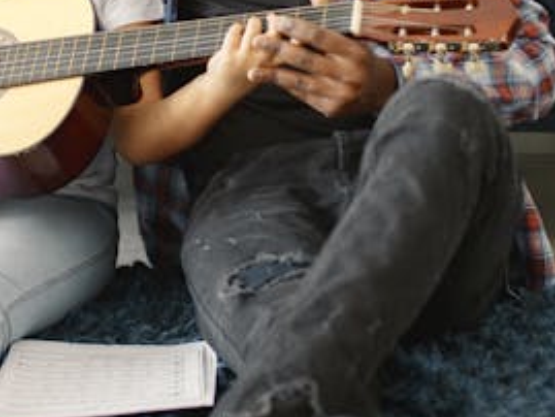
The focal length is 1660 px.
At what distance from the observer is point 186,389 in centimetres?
165

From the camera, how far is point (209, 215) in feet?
5.76

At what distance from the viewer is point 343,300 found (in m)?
1.34

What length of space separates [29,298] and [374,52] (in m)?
0.44

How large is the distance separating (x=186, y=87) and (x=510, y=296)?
46cm

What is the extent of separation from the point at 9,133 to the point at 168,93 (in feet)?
0.79

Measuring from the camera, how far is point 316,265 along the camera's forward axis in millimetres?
1401

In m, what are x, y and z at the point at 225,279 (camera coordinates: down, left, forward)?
(0.07, 0.05, 1.62)

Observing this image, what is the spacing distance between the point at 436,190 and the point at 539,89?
399 mm

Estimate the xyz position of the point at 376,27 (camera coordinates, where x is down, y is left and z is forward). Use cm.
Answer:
(-17, -9, 155)

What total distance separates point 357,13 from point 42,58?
1.14 feet

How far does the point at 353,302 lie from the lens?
1339 millimetres

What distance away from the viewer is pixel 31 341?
69.5 inches

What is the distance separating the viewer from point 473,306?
5.51ft

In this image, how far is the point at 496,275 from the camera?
65.4 inches

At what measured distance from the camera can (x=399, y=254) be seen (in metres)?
1.37

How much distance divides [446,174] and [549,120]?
907mm

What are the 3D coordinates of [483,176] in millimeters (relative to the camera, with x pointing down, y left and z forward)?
(-29, -183, 1495)
